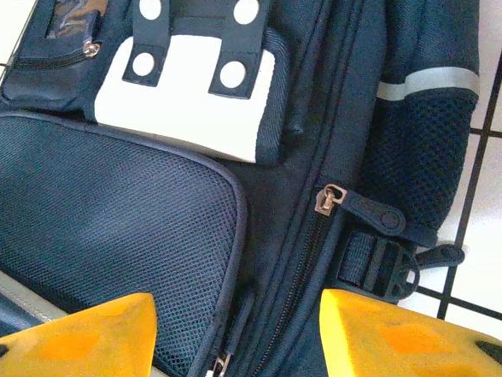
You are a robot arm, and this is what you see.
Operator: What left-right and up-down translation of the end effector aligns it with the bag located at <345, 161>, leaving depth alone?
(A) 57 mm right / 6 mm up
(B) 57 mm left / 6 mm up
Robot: (A) 57 mm right / 6 mm up
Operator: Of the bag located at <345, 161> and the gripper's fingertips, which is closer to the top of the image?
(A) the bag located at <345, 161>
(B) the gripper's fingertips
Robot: (A) the bag located at <345, 161>
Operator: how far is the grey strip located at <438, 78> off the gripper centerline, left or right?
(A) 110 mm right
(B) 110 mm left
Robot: (A) 110 mm right
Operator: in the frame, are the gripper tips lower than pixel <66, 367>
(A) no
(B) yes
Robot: (A) no
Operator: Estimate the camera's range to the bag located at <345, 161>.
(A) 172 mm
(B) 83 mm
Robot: (A) 172 mm
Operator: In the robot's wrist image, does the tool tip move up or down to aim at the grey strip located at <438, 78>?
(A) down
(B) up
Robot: (B) up
